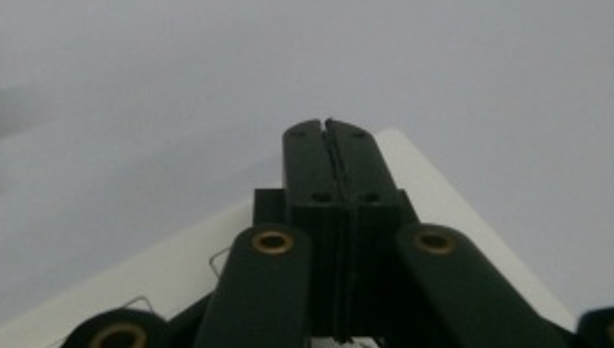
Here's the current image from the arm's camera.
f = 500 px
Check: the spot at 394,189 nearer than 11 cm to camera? yes
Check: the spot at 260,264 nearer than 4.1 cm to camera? no
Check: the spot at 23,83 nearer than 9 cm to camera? no
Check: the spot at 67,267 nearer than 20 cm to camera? yes
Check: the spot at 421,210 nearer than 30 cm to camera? yes
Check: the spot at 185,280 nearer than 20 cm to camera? yes
